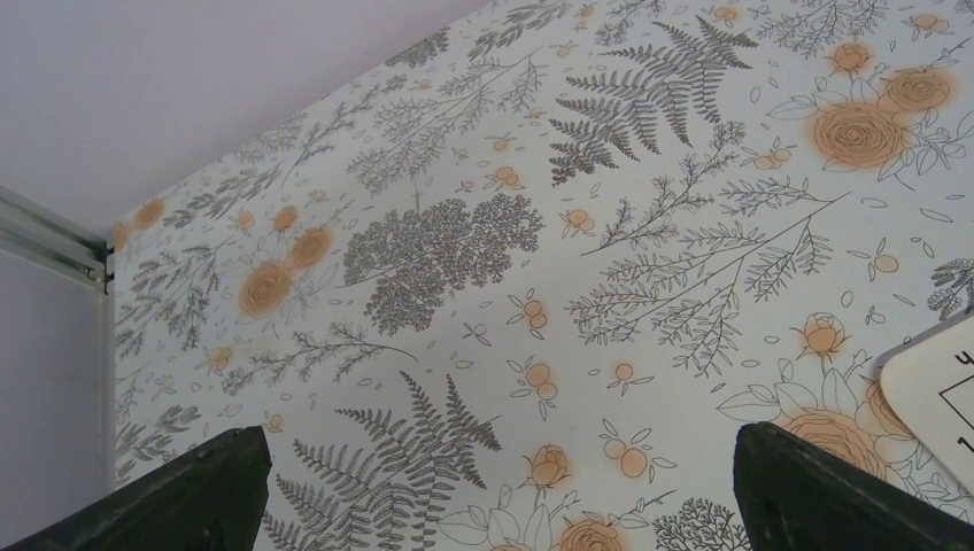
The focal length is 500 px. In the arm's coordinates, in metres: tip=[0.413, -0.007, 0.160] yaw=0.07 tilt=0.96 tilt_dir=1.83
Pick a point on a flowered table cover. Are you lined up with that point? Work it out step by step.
Flowered table cover: at (579, 249)
Spot straight below the gripper: (591, 505)
Gap right in the image ≈ 0.008 m, ignoring height (the point only appears left of the landing spot because of the viewpoint)
Gap up in the image ≈ 0.131 m
Image right, in the arm's axes = (cos(yaw), sin(yaw)) = (cos(0.07), sin(0.07)) = (0.998, 0.070)
Image up, in the arm's axes = (-sin(yaw), cos(yaw)) = (-0.070, 0.998)
Move = gap right × image right + gap up × image up = 0.008 × (0.998, 0.070) + 0.131 × (-0.070, 0.998) = (-0.001, 0.131) m
Target = tip + move = (0.413, -0.007) + (-0.001, 0.131) = (0.412, 0.124) m
Length of the move = √((-0.001)² + 0.131²) = 0.131 m
Lined up (within 0.02 m)? 0.131 ≥ 0.02, so no
